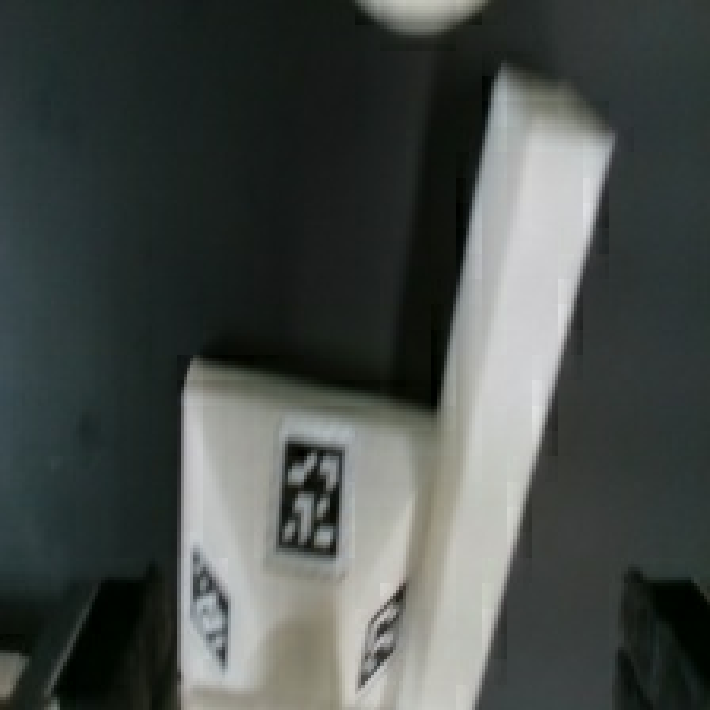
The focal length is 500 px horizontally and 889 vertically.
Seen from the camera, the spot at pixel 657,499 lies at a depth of 20 cm.
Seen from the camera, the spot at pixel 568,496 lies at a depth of 19 cm.
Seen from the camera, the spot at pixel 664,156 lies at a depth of 16 cm.
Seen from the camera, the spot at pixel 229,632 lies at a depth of 17 cm.
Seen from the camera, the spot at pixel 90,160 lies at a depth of 15 cm.
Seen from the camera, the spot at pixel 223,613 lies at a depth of 17 cm.
